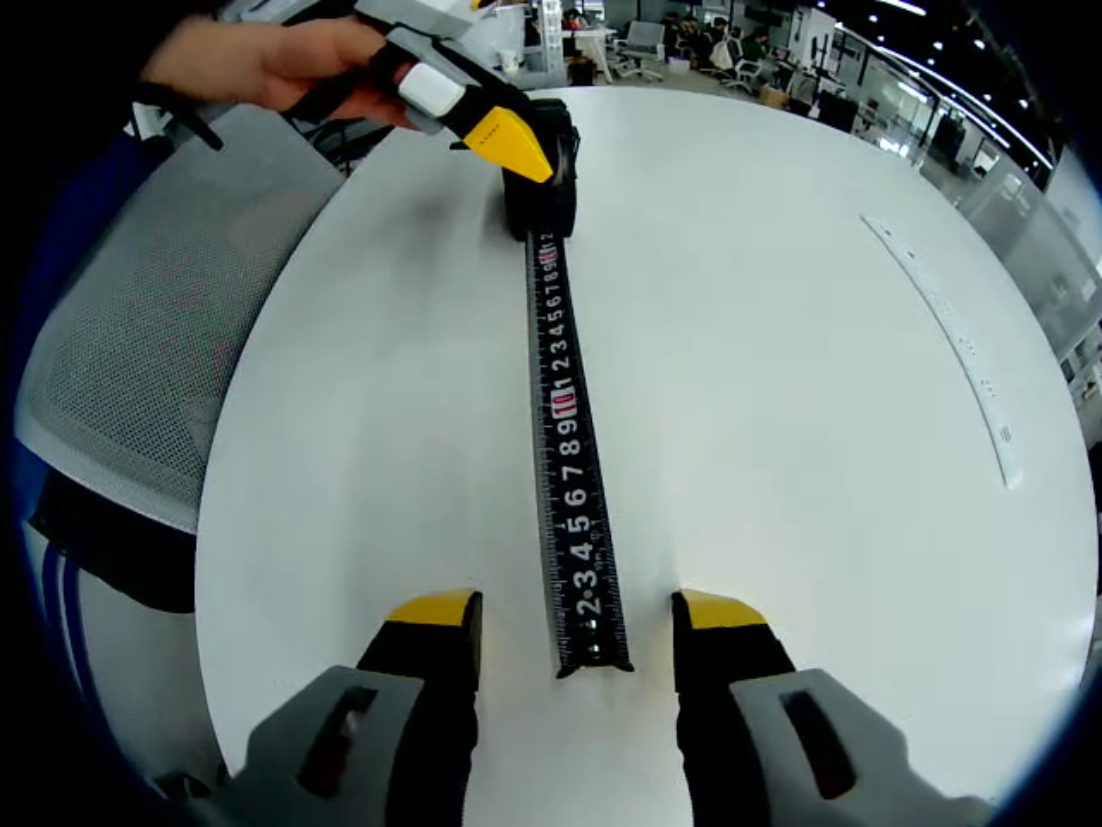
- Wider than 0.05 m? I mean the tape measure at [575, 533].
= no
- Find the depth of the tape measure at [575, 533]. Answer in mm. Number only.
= 124
